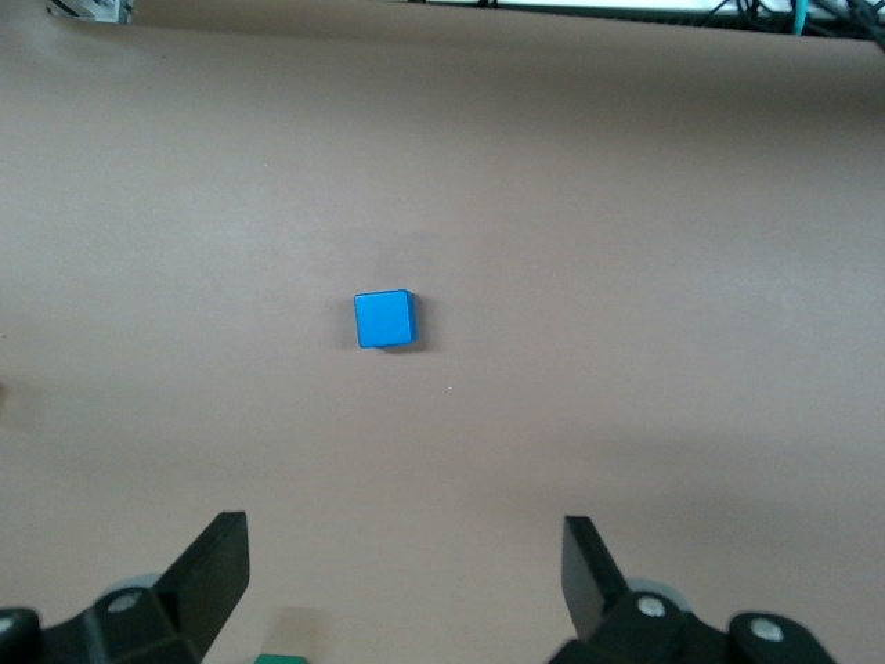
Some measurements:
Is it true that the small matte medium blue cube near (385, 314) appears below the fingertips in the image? no
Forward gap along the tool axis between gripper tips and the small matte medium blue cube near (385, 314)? about 13.2 in
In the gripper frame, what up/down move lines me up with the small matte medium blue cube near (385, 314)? 1.5 in up
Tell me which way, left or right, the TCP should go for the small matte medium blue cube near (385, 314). left
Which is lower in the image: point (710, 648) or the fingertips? point (710, 648)
